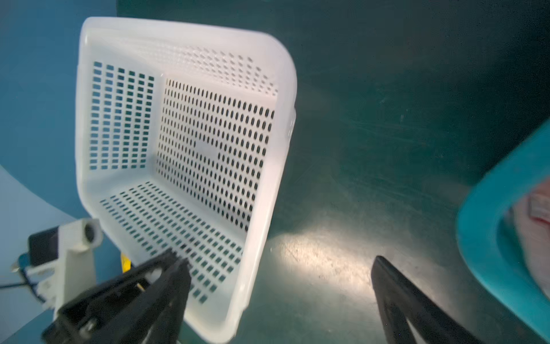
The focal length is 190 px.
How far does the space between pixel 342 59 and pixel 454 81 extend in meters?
0.10

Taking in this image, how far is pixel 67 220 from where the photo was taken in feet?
1.41

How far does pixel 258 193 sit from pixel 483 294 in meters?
0.22

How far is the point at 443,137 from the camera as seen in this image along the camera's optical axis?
17.4 cm

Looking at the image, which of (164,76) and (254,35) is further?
(164,76)

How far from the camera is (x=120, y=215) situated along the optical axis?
0.28 meters

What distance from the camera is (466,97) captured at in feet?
0.54

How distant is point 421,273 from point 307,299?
0.14 meters

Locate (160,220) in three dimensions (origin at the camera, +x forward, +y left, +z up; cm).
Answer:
(28.4, 17.0, -8.1)

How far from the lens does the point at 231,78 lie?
237 mm

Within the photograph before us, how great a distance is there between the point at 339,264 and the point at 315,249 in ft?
0.10

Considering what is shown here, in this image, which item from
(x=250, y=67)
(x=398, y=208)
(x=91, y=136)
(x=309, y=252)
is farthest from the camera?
(x=91, y=136)

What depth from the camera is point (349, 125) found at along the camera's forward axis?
0.21m

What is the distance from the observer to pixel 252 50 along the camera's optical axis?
138mm

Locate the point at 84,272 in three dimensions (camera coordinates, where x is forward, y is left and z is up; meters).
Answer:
(0.190, 0.188, -0.102)

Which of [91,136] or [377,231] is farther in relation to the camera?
[91,136]

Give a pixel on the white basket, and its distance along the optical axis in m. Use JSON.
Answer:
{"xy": [184, 36], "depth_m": 0.167}

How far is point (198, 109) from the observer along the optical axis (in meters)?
0.31
